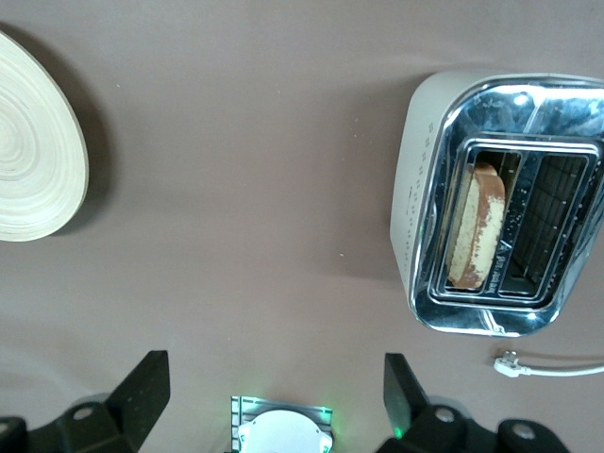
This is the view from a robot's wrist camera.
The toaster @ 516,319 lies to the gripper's right.
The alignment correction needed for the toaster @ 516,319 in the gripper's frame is 22.2 centimetres to the right and 5.3 centimetres down.
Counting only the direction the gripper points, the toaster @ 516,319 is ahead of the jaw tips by 18.6 centimetres.
